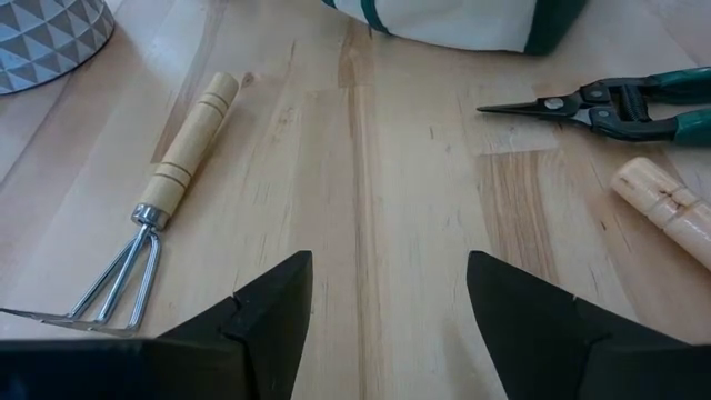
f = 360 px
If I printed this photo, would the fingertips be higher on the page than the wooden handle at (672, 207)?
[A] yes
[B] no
B
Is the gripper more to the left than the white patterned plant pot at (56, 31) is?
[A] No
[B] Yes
A
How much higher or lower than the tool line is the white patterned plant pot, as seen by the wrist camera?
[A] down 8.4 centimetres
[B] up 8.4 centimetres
B
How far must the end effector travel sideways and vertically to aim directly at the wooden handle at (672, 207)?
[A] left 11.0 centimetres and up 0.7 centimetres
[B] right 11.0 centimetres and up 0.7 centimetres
B
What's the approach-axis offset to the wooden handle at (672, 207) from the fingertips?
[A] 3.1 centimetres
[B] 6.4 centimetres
A
